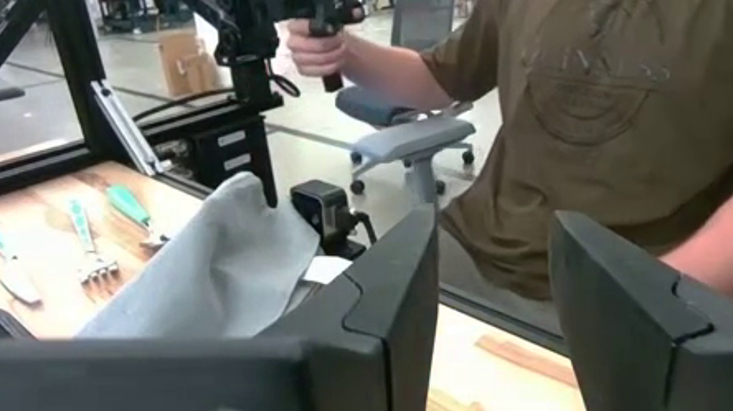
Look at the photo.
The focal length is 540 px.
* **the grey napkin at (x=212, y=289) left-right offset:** Left: 17.2 cm
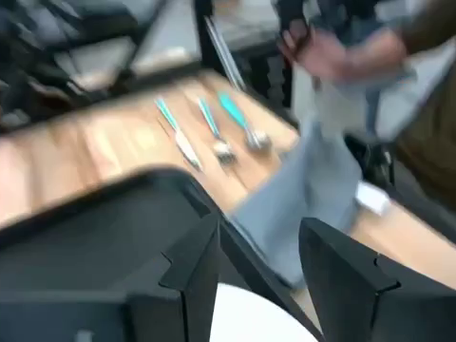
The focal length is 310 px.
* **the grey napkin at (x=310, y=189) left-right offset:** Right: 9.2 cm
